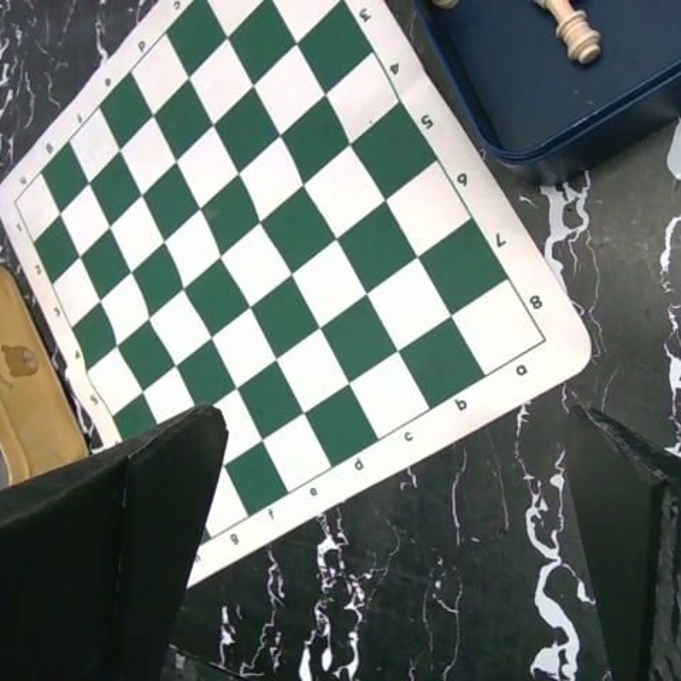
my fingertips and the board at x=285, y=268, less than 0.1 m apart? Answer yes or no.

no

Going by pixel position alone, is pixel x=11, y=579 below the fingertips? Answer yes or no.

yes

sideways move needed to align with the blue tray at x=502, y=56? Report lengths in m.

0.051 m right

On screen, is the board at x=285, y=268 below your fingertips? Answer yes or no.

no

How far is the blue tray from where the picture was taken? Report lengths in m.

0.304 m

